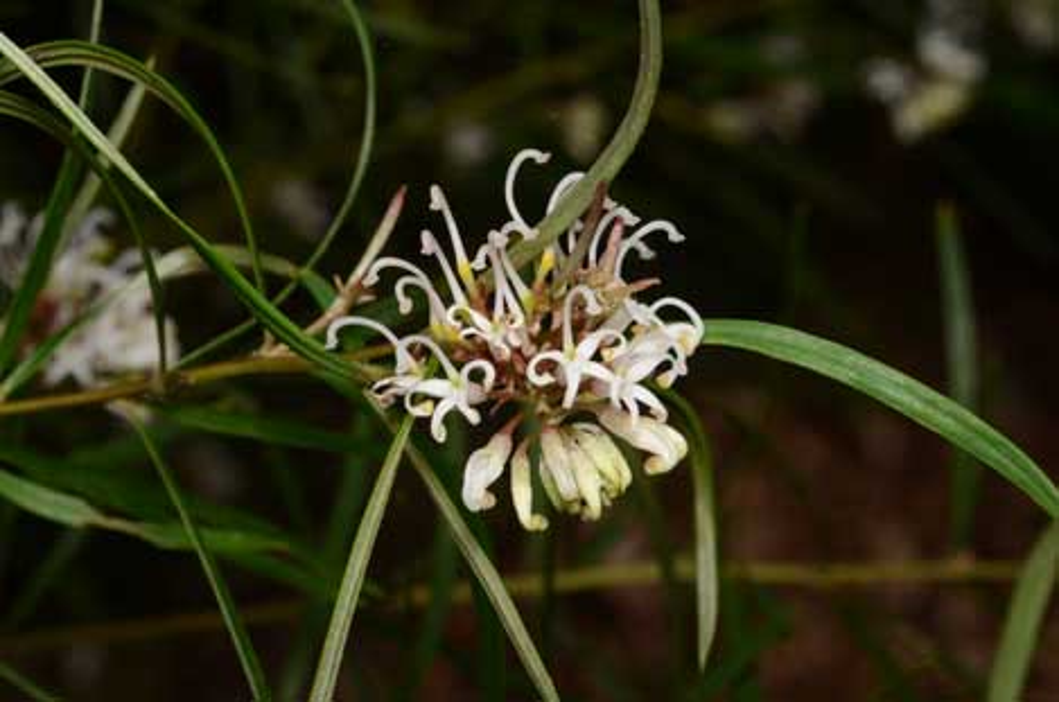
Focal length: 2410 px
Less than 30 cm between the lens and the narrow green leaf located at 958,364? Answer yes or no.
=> Yes.
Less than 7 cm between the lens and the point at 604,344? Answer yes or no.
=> No.
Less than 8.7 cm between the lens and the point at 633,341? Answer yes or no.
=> No.
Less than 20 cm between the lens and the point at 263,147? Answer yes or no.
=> No.
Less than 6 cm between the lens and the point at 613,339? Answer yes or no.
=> No.
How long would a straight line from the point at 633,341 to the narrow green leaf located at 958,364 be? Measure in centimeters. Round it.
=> 10 cm.
